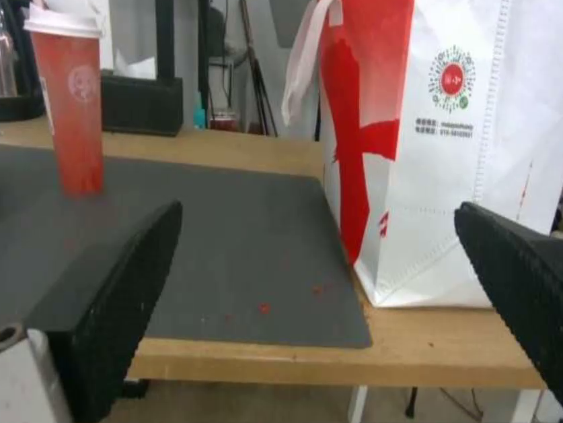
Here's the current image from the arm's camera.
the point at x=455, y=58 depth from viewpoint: 0.299 metres.
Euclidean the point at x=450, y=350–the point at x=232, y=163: 0.515 metres.
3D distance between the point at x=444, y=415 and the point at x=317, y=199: 1.128 metres.
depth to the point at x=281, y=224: 0.505 metres.
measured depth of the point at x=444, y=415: 1.310 metres.
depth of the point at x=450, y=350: 0.322 metres.
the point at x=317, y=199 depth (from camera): 0.605 metres.
